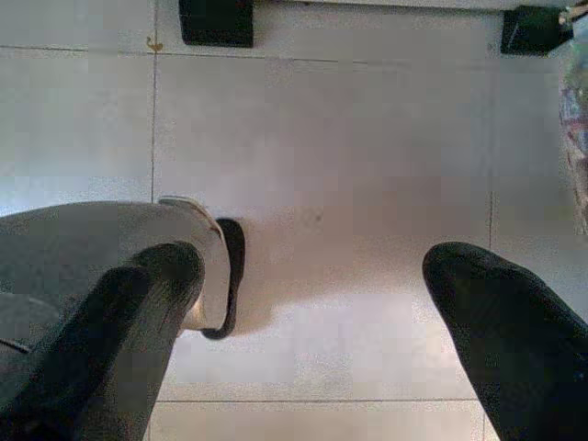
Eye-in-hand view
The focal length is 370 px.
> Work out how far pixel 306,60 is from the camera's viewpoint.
59.5 centimetres
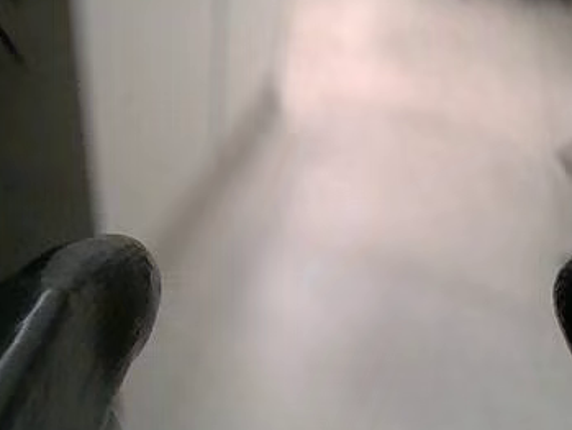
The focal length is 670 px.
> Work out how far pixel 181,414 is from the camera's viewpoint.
90.8 centimetres
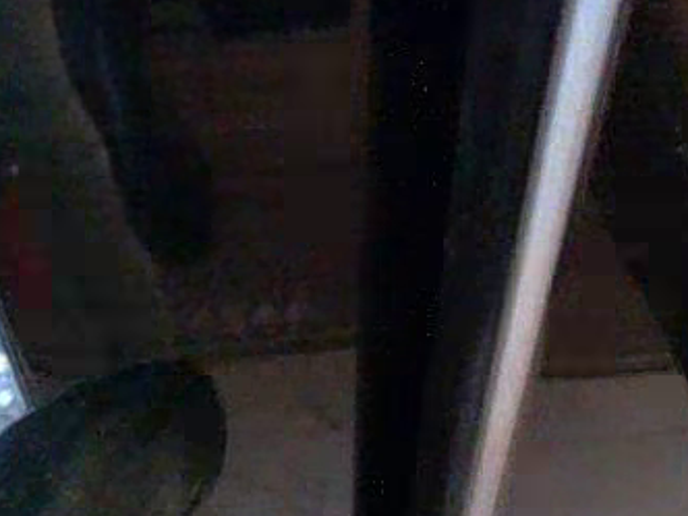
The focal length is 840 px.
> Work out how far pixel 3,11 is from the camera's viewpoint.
8.1 centimetres
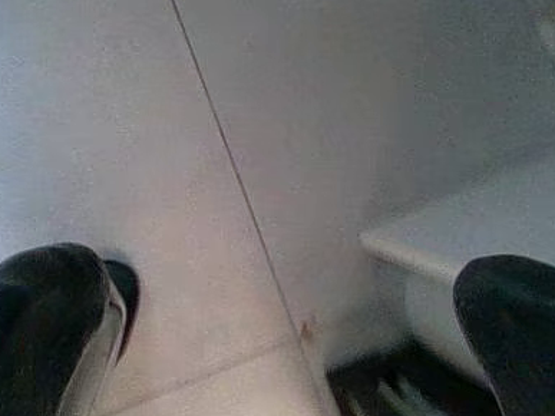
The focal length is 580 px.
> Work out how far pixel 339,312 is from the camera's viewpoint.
64.3 centimetres
